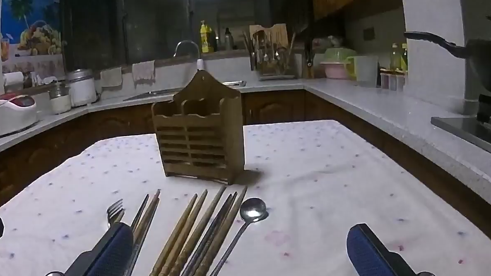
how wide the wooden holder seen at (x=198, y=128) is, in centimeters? 15.9
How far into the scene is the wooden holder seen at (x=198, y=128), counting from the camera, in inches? 16.1
